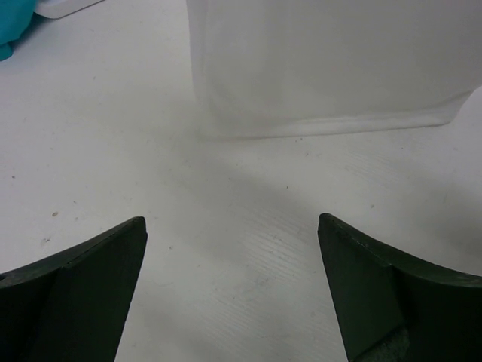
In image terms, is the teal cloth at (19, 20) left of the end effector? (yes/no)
yes
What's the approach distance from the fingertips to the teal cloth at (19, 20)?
31.0 centimetres
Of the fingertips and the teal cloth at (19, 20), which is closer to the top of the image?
the teal cloth at (19, 20)
